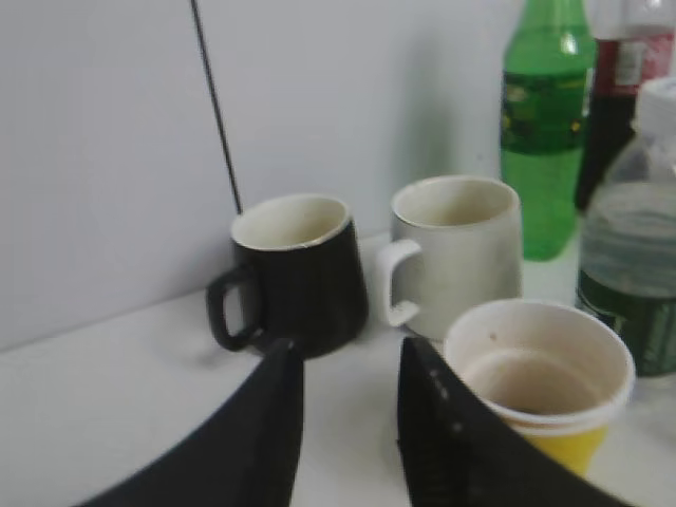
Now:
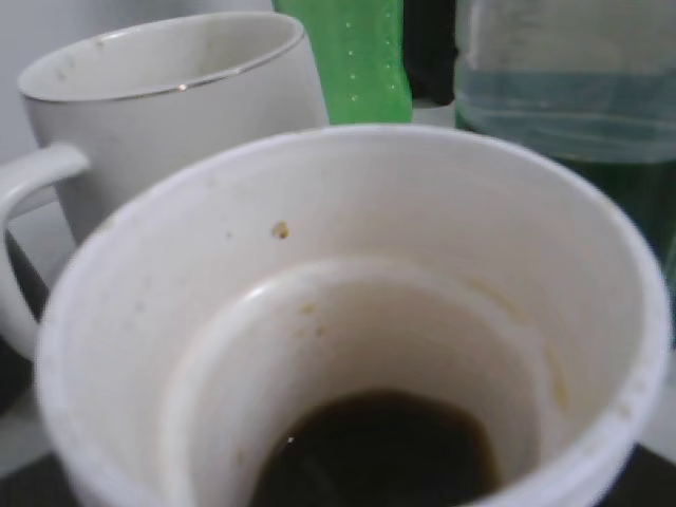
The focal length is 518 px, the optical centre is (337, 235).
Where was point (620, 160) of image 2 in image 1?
[631, 294]
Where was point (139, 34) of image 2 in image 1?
[434, 184]
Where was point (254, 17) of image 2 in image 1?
[492, 184]
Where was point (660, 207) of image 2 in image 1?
[646, 314]
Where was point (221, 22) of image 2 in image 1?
[474, 183]
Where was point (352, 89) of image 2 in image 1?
[538, 215]
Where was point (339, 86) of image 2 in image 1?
[530, 213]
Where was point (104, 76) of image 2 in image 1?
[416, 203]
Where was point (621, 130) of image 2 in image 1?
[631, 284]
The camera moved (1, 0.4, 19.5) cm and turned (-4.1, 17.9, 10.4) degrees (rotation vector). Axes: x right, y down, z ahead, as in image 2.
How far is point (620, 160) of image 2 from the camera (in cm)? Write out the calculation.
In image 1: (631, 294)
Lens distortion: small
With the camera's turn undone = (631, 294) rotated by (4.1, -17.9, -10.4) degrees = (446, 218)
Shift in x = 446 − 620 = -174 px
Pixels from centre = 446 − 337 = 109 px
Depth = (focal length × move right − pixels from centre × move ahead) ÷ shift = (518 × 1 − 109 × 19.5) ÷ (-174) = (518 − 2125.5) ÷ (-174) = -1607.5 ÷ (-174) = 9.2 cm
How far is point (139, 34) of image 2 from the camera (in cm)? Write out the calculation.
In image 1: (434, 184)
Lens distortion: small
With the camera's turn undone = (434, 184) rotated by (4.1, -17.9, -10.4) degrees = (257, 145)
Shift in x = 257 − 139 = 118 px
Pixels from centre = 257 − 337 = -80 px
Depth = (focal length × move right − pixels from centre × move ahead) ÷ shift = (518 × 1 − (-80) × 19.5) ÷ 118 = (518 − (-1560)) ÷ 118 = 2078 ÷ 118 = 17.6 cm
